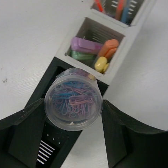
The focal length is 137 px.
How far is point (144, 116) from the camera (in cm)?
33.4
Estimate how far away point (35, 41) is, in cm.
37.9
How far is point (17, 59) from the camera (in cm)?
38.2
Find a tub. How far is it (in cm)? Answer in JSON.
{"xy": [73, 99], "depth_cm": 14.9}
